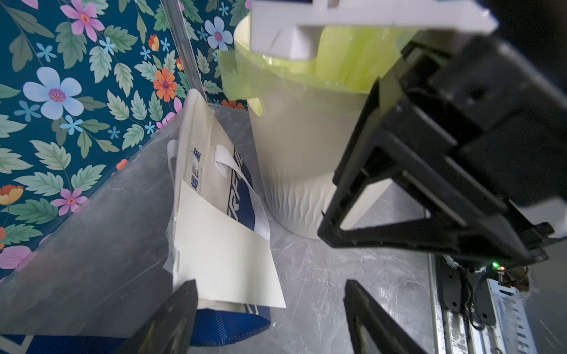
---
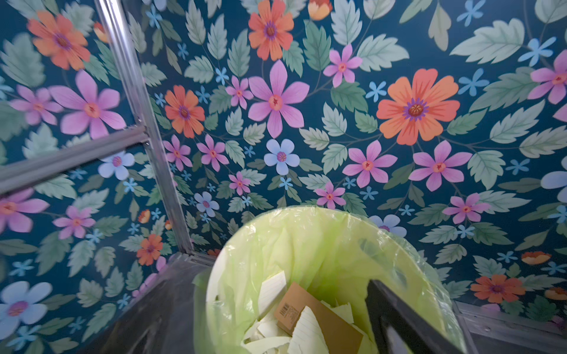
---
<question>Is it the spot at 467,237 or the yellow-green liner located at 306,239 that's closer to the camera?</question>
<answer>In this photo, of the spot at 467,237 and the yellow-green liner located at 306,239, the one closer to the camera is the yellow-green liner located at 306,239.</answer>
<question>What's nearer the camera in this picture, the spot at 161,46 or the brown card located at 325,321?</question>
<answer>Comparing the spot at 161,46 and the brown card located at 325,321, the smaller distance from the camera belongs to the brown card located at 325,321.</answer>
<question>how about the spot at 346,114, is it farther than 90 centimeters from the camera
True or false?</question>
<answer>false</answer>
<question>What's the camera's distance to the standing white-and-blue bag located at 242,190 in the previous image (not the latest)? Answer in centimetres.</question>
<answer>The estimated depth of the standing white-and-blue bag located at 242,190 in the previous image (not the latest) from the camera is 26 centimeters.</answer>
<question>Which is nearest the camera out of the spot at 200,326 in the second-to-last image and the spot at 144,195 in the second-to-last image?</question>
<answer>Between the spot at 200,326 in the second-to-last image and the spot at 144,195 in the second-to-last image, the one closer to the camera is the spot at 200,326 in the second-to-last image.</answer>
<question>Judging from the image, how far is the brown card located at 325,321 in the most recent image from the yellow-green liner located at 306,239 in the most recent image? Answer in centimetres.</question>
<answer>The Euclidean distance from the brown card located at 325,321 in the most recent image to the yellow-green liner located at 306,239 in the most recent image measures 13 centimeters.</answer>
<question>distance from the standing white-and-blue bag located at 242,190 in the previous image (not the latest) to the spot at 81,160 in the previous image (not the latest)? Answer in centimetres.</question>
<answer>Straight-line distance, the standing white-and-blue bag located at 242,190 in the previous image (not the latest) to the spot at 81,160 in the previous image (not the latest): 43 centimeters.</answer>
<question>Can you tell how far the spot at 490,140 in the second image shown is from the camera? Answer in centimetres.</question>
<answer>The image puts the spot at 490,140 in the second image shown at a depth of 34 centimeters.</answer>
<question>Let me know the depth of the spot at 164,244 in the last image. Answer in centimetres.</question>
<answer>The spot at 164,244 in the last image sits 63 centimeters from the camera.</answer>
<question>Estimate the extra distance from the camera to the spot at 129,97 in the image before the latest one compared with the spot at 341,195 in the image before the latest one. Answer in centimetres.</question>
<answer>The extra depth of the spot at 129,97 in the image before the latest one over the spot at 341,195 in the image before the latest one is 40 centimeters.</answer>
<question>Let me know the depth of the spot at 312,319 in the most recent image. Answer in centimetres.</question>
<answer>From where the picture was taken, the spot at 312,319 in the most recent image is about 34 centimeters away.</answer>
